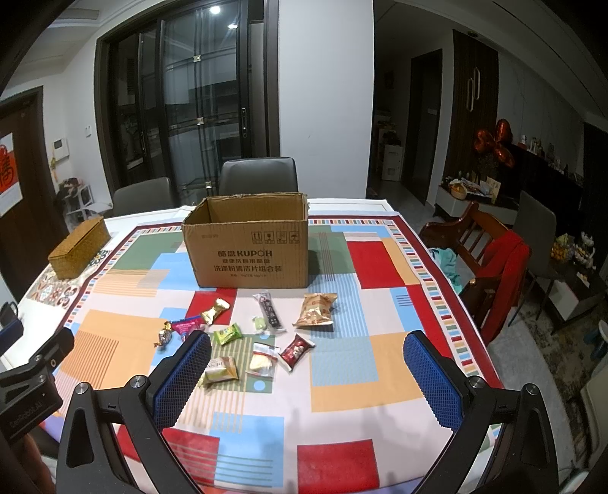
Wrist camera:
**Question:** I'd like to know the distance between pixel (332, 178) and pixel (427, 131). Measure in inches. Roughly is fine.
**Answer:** Approximately 79 in.

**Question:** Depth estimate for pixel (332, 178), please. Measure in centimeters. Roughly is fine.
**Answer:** Roughly 151 cm from the viewpoint.

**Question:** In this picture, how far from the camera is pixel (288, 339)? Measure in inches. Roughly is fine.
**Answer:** The depth is 15 in.

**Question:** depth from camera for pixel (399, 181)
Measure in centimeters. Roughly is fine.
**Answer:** It's about 343 cm away.

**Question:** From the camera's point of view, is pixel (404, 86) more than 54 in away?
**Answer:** yes

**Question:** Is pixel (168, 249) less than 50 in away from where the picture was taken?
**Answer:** yes

